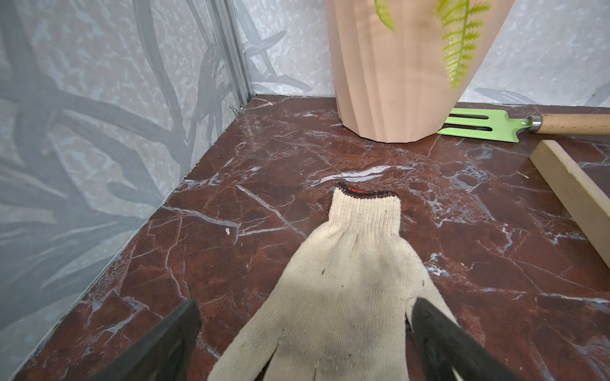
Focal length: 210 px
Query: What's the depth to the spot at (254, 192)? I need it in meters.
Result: 0.251
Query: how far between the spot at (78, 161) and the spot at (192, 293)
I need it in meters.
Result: 0.185
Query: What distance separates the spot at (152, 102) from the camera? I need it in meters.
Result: 0.291
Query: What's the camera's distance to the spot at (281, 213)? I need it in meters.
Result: 0.228
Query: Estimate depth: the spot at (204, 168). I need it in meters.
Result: 0.288
